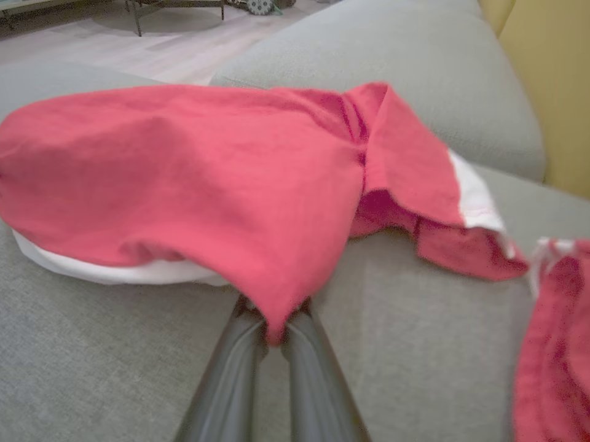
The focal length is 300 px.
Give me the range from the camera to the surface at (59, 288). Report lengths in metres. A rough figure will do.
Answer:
0.15 metres from the camera.
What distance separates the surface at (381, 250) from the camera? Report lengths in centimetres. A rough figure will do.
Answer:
21 centimetres, roughly.
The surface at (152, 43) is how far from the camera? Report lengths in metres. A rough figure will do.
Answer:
1.87 metres or so.
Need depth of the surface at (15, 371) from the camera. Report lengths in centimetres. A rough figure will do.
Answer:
The camera is 12 centimetres from the surface at (15, 371).
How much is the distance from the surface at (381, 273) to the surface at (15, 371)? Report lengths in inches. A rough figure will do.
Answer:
Estimated: 8 inches.
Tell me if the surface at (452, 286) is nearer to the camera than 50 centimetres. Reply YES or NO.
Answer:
YES
